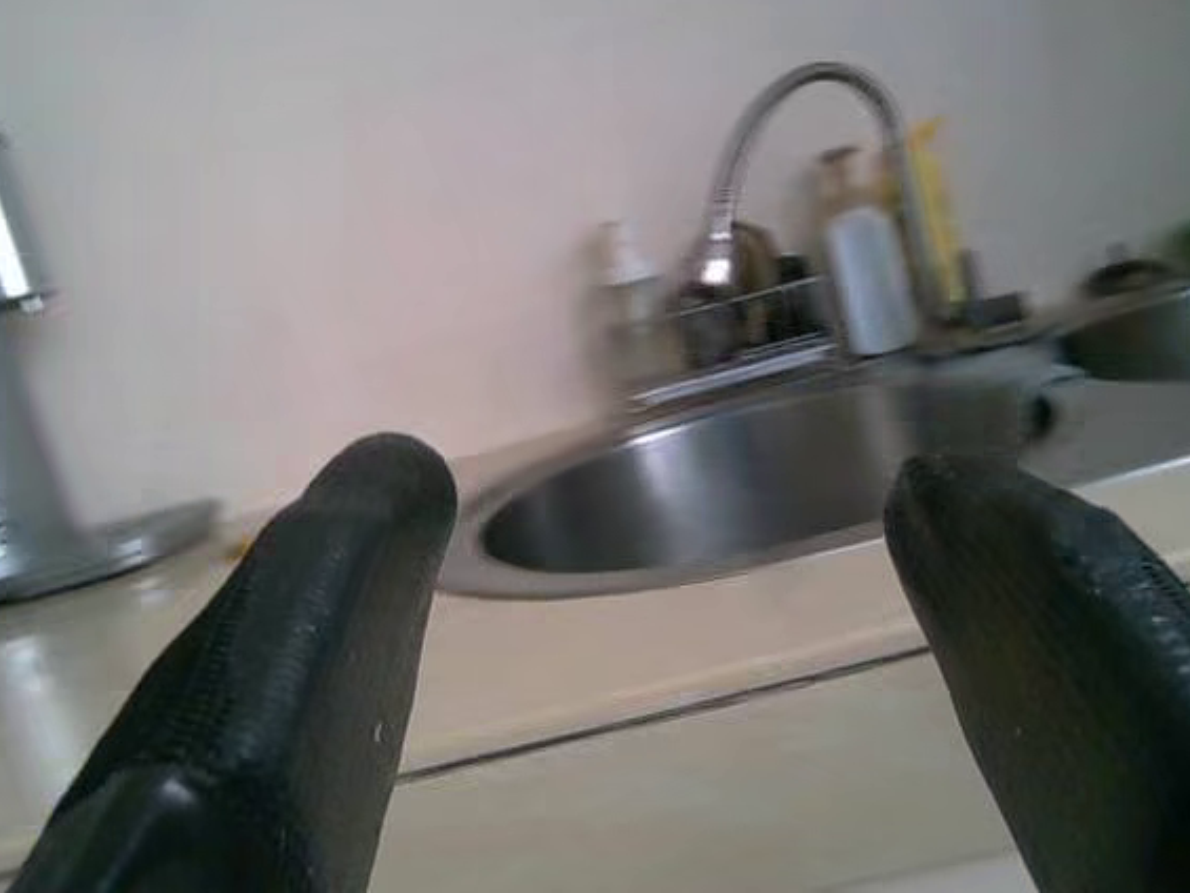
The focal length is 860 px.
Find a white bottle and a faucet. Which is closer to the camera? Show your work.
White bottle: pixel (862, 249), depth ≈ 76.1 cm
Faucet: pixel (712, 276), depth ≈ 57.2 cm
Comparison: 57.2 < 76.1
Closer to the camera: faucet
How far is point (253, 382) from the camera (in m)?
0.850
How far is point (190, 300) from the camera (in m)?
0.846
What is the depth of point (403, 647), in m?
0.084
